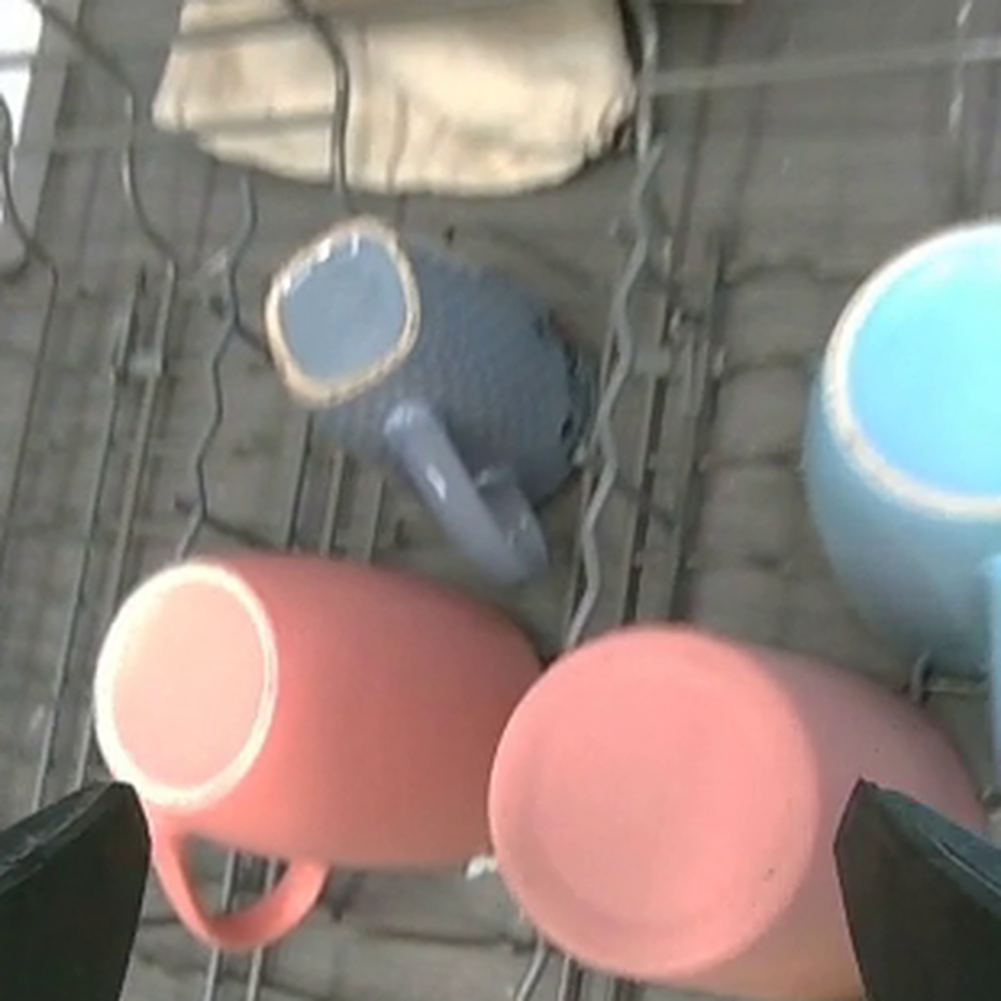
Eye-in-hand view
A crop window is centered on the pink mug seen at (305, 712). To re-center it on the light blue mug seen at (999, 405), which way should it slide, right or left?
right
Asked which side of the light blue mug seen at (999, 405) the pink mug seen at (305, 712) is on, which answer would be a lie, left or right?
right
